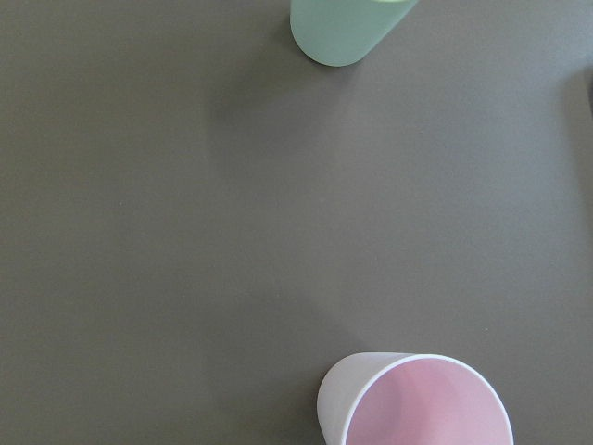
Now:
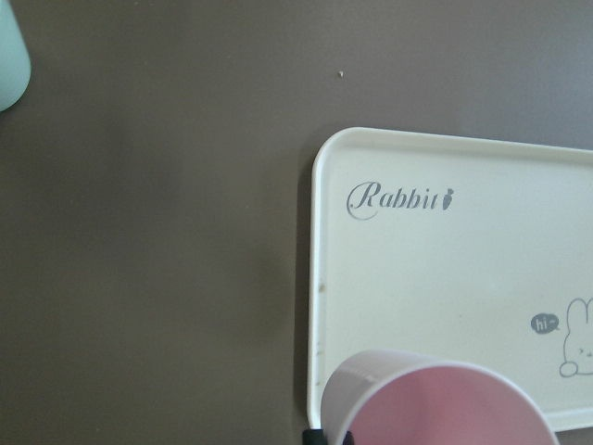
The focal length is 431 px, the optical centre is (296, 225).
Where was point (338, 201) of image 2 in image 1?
out of view
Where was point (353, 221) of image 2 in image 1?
out of view
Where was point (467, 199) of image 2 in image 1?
out of view
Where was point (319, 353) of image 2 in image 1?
out of view
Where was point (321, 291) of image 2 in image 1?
out of view
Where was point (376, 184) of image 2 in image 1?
out of view
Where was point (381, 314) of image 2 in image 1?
out of view
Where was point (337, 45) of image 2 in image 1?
out of view
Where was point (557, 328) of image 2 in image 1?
out of view
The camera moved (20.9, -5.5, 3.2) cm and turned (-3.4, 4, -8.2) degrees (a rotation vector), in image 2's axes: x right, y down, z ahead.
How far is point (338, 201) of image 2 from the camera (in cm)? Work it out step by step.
Match in image 1: out of view, so can't triangulate
Depth ≈ 30.5 cm
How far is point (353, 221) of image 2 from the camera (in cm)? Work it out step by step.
Match in image 1: out of view, so can't triangulate
Depth ≈ 30.7 cm
